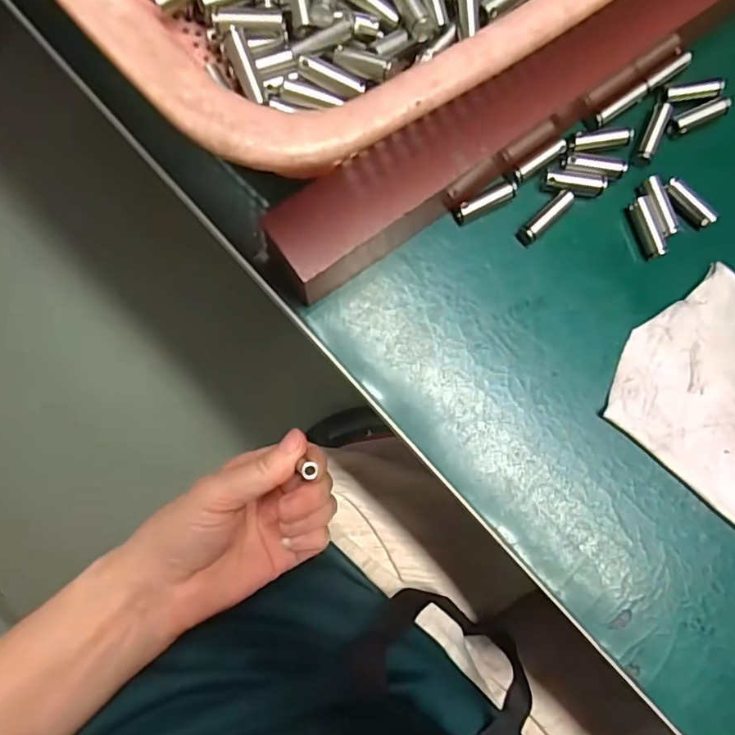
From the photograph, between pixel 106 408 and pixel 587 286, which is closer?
pixel 587 286

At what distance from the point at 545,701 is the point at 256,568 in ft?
0.866

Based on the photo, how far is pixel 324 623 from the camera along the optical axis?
11.81 inches

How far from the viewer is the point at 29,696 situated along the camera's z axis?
216 millimetres

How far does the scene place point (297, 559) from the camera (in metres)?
0.279

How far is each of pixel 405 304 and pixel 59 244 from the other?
951mm

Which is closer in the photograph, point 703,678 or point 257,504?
point 703,678

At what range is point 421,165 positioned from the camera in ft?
0.589

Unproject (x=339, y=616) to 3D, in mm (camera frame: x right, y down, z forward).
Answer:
(-17, 148, 306)

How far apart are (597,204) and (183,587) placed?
250 millimetres

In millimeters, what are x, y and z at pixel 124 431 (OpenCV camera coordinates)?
(-466, 124, 1013)

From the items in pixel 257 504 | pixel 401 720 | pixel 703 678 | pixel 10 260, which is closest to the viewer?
pixel 703 678

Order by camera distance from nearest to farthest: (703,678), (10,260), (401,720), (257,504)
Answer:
(703,678) < (401,720) < (257,504) < (10,260)

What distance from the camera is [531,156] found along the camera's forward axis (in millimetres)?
215

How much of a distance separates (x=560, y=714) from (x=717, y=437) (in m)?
0.280

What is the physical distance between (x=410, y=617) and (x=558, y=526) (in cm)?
14.9

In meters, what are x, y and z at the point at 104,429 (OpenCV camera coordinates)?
(-0.496, 0.119, 0.998)

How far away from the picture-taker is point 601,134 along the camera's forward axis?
220 millimetres

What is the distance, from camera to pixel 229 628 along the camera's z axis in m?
0.289

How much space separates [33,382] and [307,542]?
87.6 cm

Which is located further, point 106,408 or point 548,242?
point 106,408

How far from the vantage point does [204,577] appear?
252mm

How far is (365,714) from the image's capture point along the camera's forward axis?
23.0 cm
